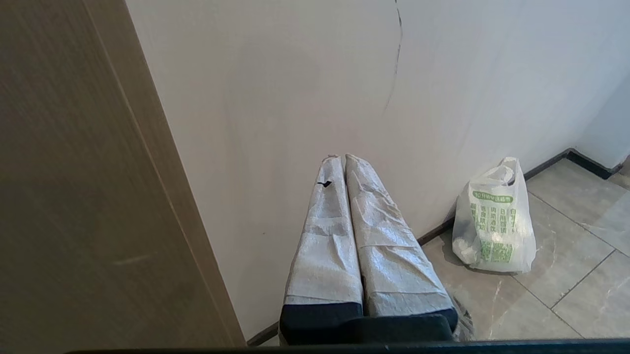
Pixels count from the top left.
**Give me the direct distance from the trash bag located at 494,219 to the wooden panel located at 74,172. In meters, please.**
I get 1.060 m.

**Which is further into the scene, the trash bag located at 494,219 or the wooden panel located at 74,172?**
The trash bag lies farther out.

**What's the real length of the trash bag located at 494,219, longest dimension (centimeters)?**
I'd put the trash bag located at 494,219 at 31.9 cm.

